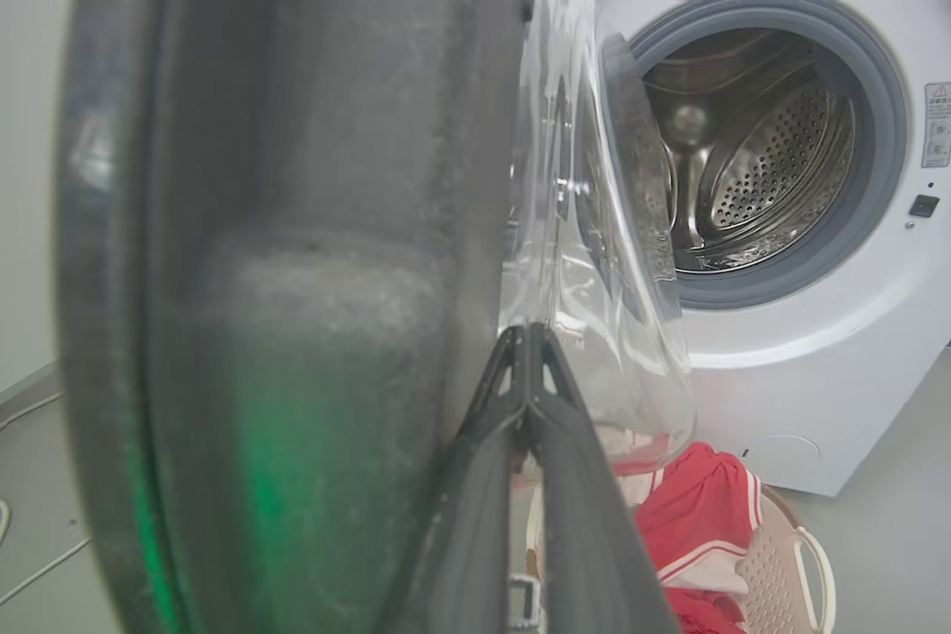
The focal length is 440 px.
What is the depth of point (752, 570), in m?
0.534
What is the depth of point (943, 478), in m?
0.749
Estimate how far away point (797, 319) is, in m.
0.545
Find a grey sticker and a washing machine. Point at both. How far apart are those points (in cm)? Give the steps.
Grey sticker: at (939, 91), depth: about 39.9 cm
Washing machine: at (872, 119), depth: about 42.6 cm
Difference in the image plane: about 5.3 cm
Depth difference = 42.6 - 39.9 = 2.7 cm
Distance = sqrt(difference in the image plane^2 + depth difference^2) = sqrt(5.3^2 + 2.7^2) = 5.9 cm
